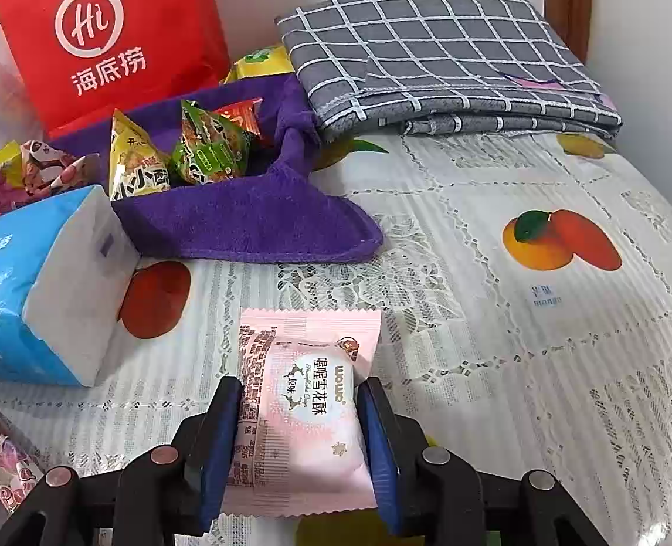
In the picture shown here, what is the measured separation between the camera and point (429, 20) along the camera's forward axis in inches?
12.81

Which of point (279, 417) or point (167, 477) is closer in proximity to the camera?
point (167, 477)

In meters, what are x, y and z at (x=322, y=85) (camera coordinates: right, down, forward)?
(-0.008, -0.151, 0.262)

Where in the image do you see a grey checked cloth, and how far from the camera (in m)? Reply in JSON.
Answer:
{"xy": [440, 53], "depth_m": 0.307}

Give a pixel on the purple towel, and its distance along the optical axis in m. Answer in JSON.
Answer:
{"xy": [247, 212], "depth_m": 0.165}

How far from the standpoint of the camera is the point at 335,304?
157mm

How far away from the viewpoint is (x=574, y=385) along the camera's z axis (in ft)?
0.387

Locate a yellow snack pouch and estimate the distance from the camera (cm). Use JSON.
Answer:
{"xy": [132, 159], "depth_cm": 19.0}

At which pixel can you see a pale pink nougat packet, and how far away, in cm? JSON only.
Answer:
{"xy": [305, 412], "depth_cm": 10.0}

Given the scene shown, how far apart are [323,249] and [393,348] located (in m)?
0.058

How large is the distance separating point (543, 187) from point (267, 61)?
28.3cm

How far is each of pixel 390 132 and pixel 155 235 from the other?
0.190m

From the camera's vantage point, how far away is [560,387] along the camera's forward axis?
0.388ft

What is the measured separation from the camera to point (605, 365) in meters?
0.121

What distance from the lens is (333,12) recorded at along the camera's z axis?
32.6cm

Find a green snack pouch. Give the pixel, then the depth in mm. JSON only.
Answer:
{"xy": [209, 147], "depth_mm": 182}

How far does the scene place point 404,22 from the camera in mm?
325

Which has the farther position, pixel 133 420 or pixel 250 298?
pixel 250 298

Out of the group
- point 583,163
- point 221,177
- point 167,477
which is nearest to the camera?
point 167,477

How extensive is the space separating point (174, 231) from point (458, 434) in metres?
0.160

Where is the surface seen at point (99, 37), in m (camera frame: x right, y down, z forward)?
(-0.228, -0.246, 0.249)

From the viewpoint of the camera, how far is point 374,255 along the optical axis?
0.577 feet
